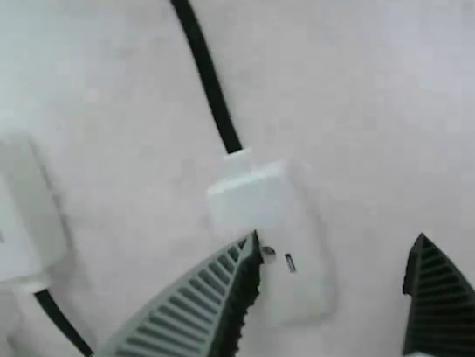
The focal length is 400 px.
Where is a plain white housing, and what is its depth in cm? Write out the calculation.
Location: (33, 243)
Opposite edges: (33, 150), (33, 290)
Apparent size = 290 - 150 = 140 px
Real size ~ 5.0 cm
Depth = focal length * real size / apparent size = 400 * 5.0 / 140 = 14.3 cm
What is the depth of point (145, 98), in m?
0.126
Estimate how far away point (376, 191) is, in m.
0.133
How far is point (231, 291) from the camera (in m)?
0.105
